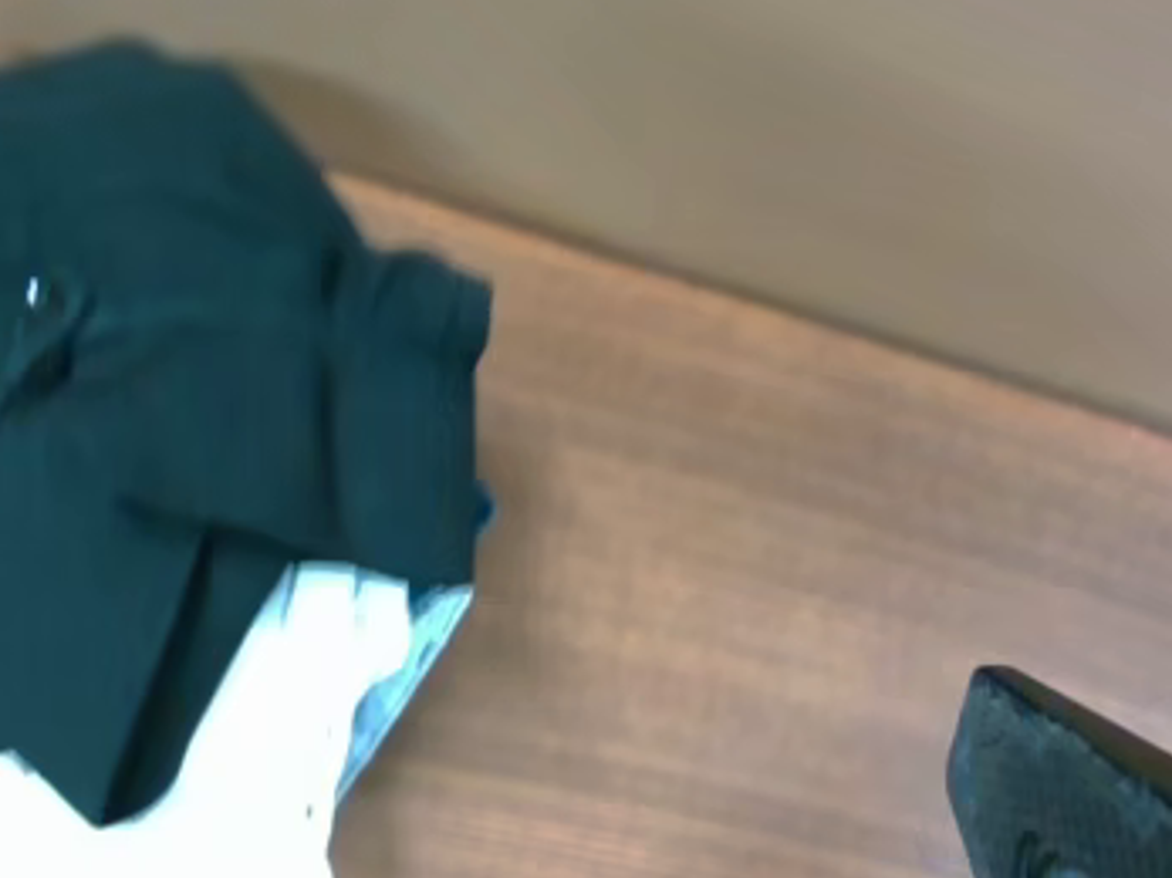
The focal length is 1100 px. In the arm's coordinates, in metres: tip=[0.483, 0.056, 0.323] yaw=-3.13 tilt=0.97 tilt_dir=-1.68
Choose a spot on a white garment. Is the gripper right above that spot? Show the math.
White garment: pixel (207, 869)
Going straight down, the gripper lands at: (278, 858)
Error right in the picture ≈ -0.018 m
Error up in the picture ≈ -0.003 m
Picture right, in the arm's axes = (cos(yaw), sin(yaw)) = (cos(-3.13), sin(-3.13)) = (-1.000, -0.012)
Picture up, in the arm's axes = (-sin(yaw), cos(yaw)) = (0.012, -1.000)
Move = error right × picture right + error up × picture up = -0.018 × (-1.000, -0.012) + (-0.003) × (0.012, -1.000) = (0.018, 0.003) m
Goal = tip + move = (0.483, 0.056) + (0.018, 0.003) = (0.501, 0.059) m
Distance to move = √(0.018² + 0.003²) = 0.018 m
Lined up (within 0.02 m)? 0.018 < 0.02, so yes
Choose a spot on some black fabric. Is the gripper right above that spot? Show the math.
Black fabric: pixel (79, 376)
Going straight down, the gripper lands at: (278, 858)
Error right in the picture ≈ -0.060 m
Error up in the picture ≈ 0.106 m
Picture right, in the arm's axes = (cos(yaw), sin(yaw)) = (cos(-3.13), sin(-3.13)) = (-1.000, -0.012)
Picture up, in the arm's axes = (-sin(yaw), cos(yaw)) = (0.012, -1.000)
Move = error right × picture right + error up × picture up = -0.060 × (-1.000, -0.012) + 0.106 × (0.012, -1.000) = (0.061, -0.105) m
Goal = tip + move = (0.483, 0.056) + (0.061, -0.105) = (0.544, -0.049) m
Distance to move = √(0.061² + (-0.105)²) = 0.121 m
Lined up (within 0.02 m)? 0.121 ≥ 0.02, so no
